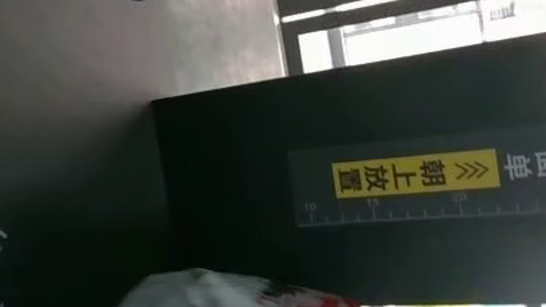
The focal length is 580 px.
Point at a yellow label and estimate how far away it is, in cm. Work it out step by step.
Position in the image: (450, 171)
Edges: (334, 180), (498, 168)
Size in the image = √((498 - 334)² + (180 - 168)²) = 164 px
True size ≈ 9.3 cm
Distance from the camera = focal length · true size / size in the image = 580 · 9.3 / 164 = 32.9 cm
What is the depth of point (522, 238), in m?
0.318
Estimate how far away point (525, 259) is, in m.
0.317
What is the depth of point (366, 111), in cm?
35.0
